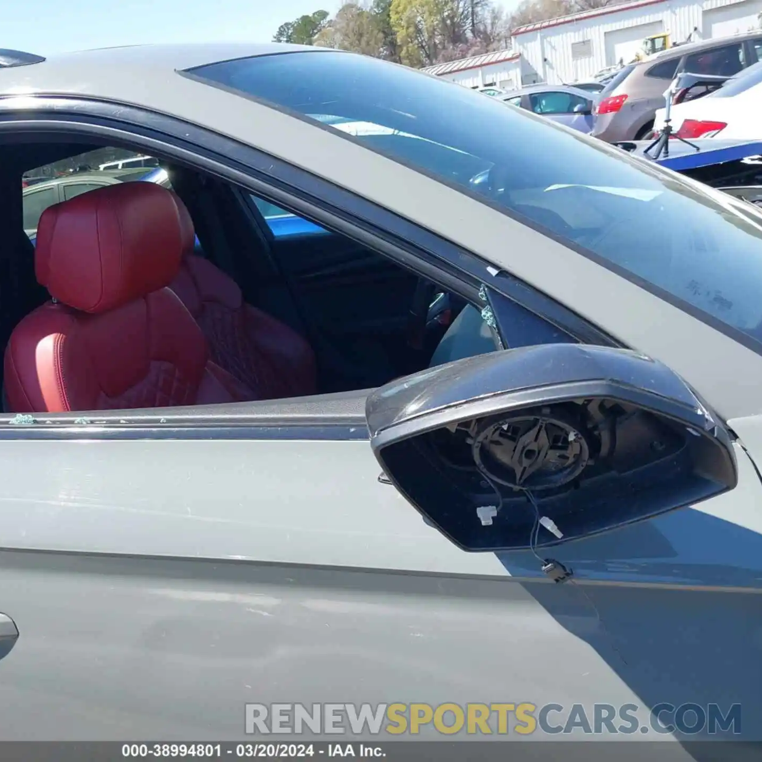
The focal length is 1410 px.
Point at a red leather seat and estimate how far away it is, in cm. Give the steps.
Location: (112, 311)
Endpoints: (108, 187), (114, 408)
Apparent size = √((114 - 108)² + (408 - 187)²) = 221 px
Physical size ≈ 35.7 cm
Distance from the camera = focal length × physical size / apparent size = 1410 × 35.7 / 221 = 227.8 cm
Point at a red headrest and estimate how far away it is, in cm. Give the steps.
Location: (110, 246)
Endpoints: (37, 274), (181, 217)
Apparent size = √((181 - 37)² + (274 - 217)²) = 155 px
Physical size ≈ 24.4 cm
Distance from the camera = focal length × physical size / apparent size = 1410 × 24.4 / 155 = 222.0 cm
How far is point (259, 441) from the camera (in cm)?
177.1
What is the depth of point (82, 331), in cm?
226.3
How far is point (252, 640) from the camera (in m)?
1.703
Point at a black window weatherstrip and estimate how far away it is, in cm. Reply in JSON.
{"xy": [230, 170], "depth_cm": 181.2}
